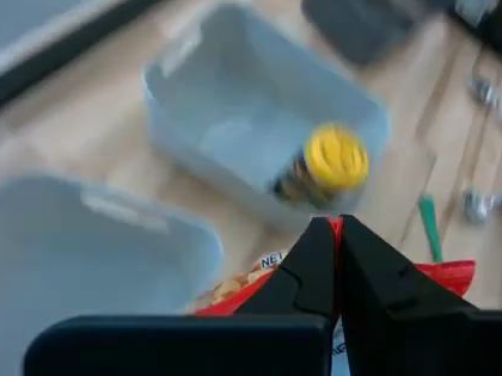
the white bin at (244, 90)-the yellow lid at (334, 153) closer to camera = yellow lid
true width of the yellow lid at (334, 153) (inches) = 1.9
